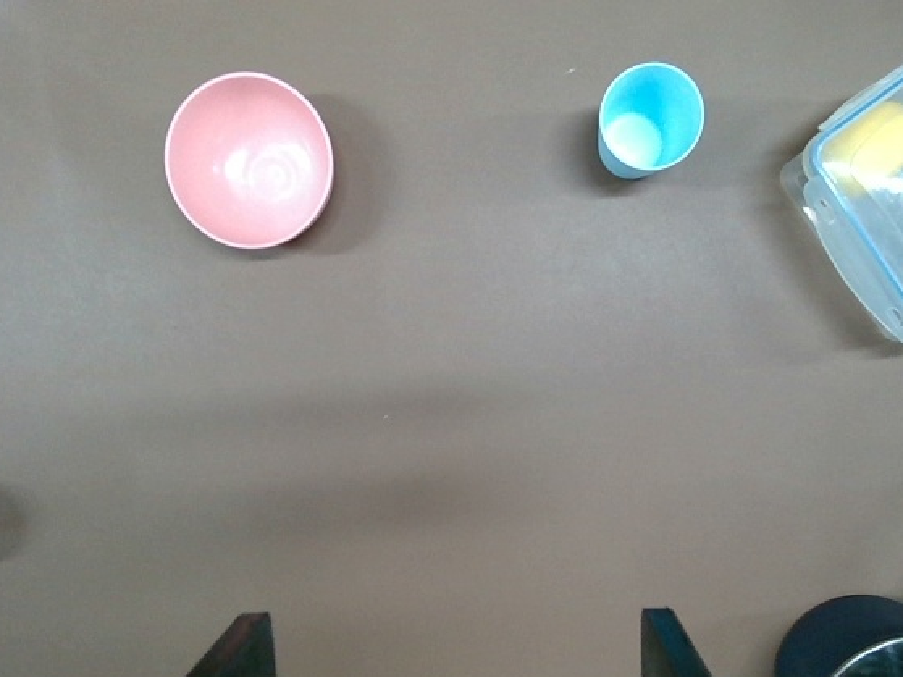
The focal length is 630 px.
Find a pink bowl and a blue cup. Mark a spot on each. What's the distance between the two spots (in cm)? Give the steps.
Pink bowl: at (247, 152), depth ~ 52.9 cm
Blue cup: at (653, 109), depth ~ 50.7 cm
Difference in the image plane ~ 34.1 cm
Depth difference = 52.9 - 50.7 = 2.2 cm
Distance = sqrt(difference in the image plane**2 + depth difference**2) = sqrt(34.1**2 + 2.2**2) = 34.2 cm
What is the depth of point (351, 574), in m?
0.588
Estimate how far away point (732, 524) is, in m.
0.575
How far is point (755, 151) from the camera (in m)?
0.536
